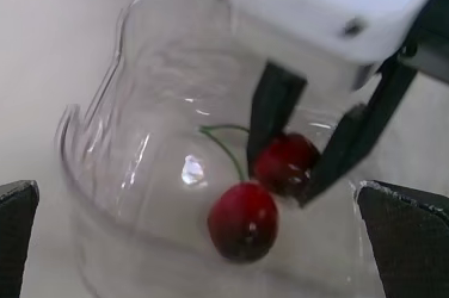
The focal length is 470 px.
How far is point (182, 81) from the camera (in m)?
0.270
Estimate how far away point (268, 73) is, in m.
0.188
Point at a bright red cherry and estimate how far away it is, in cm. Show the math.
Position in the image: (243, 221)
Endpoints: (219, 250), (271, 198)
Size in pixels = √((271 − 219)² + (250 − 198)²) = 74 px
Physical size ≈ 3.1 cm
Distance from the camera = focal length × physical size ÷ size in pixels = 470 × 3.1 ÷ 74 = 19.7 cm
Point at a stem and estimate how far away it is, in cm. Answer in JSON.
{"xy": [203, 130], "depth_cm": 25.4}
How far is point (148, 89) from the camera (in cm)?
26.4
